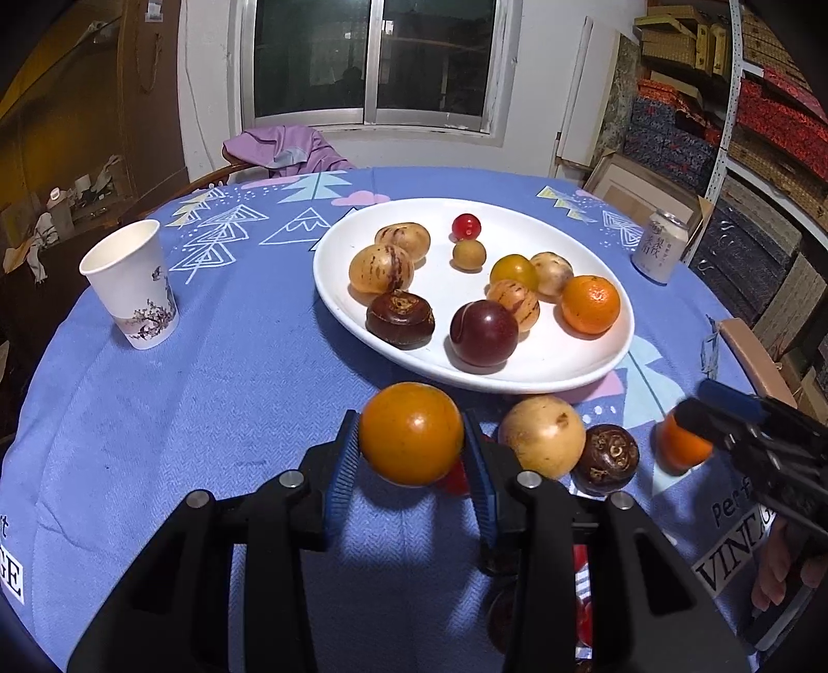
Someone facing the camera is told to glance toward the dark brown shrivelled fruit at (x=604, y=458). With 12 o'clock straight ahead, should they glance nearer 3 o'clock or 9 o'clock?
9 o'clock

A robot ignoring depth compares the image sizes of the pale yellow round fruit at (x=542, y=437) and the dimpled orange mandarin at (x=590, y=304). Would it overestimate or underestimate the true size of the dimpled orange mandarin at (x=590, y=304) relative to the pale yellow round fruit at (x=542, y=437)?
Underestimate

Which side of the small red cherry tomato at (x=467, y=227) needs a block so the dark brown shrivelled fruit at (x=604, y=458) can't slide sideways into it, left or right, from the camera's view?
Right

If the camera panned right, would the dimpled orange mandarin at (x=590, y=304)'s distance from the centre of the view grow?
No

